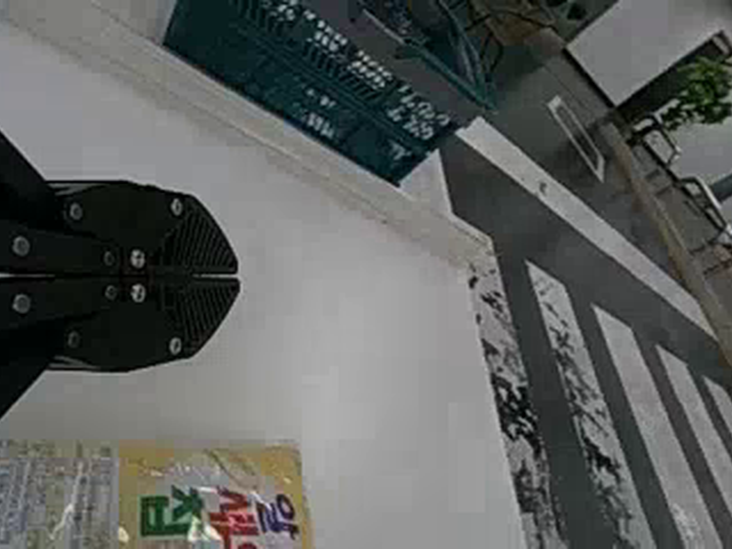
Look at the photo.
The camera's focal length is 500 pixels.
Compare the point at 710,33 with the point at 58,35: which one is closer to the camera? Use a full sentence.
From the camera's viewpoint, the closer of the point at 710,33 and the point at 58,35 is the point at 58,35.

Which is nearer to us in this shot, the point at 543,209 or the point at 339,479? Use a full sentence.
Comparing how far the point at 543,209 and the point at 339,479 are from the camera, the nearer is the point at 339,479.

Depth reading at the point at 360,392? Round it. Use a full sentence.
The z-distance from the camera to the point at 360,392 is 16 inches.

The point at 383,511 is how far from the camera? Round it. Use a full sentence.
By my estimate, the point at 383,511 is 15 inches from the camera.

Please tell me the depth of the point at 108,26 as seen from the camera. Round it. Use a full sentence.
The distance from the camera to the point at 108,26 comes out to 16 inches.

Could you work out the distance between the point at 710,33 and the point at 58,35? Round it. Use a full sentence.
The estimated distance from the point at 58,35 to the point at 710,33 is 382 inches.

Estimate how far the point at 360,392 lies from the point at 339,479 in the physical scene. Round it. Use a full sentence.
Going straight from the point at 339,479 to the point at 360,392 covers 3 inches.

